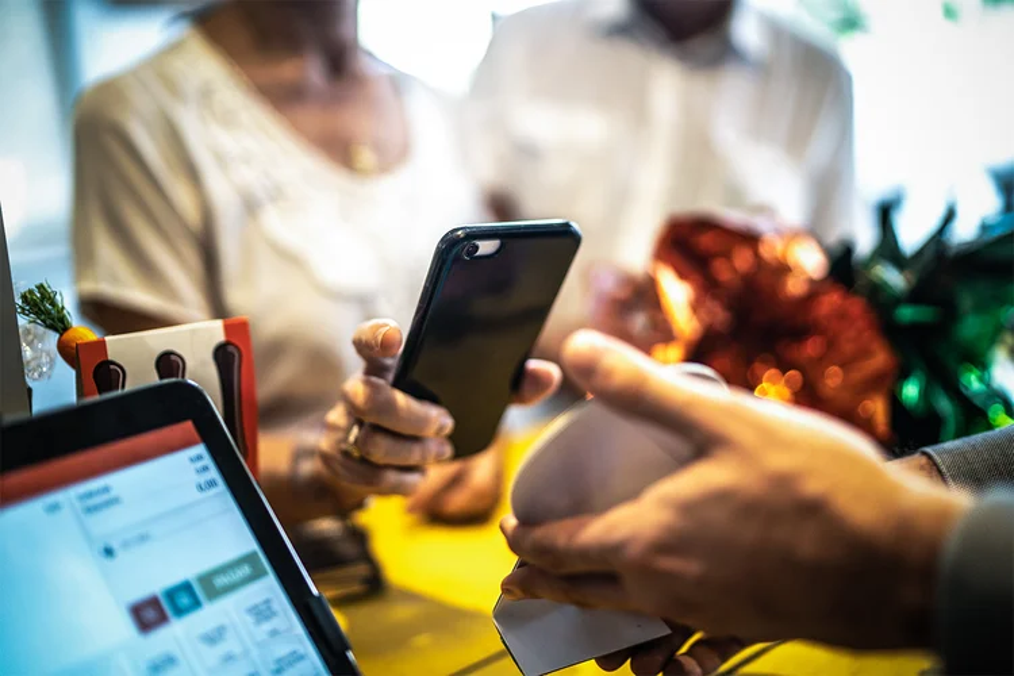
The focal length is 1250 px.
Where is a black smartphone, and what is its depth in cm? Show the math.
Location: (483, 321)
Opposite edges: (456, 456), (526, 223)
Span in pixels = √((526 - 456)² + (456 - 223)²) = 243 px
True span ≈ 13.3 cm
Depth = focal length · true span / span in pixels = 1250 · 13.3 / 243 = 68.4 cm
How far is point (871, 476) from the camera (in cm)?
45.9
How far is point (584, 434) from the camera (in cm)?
54.3
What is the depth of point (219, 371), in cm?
64.1
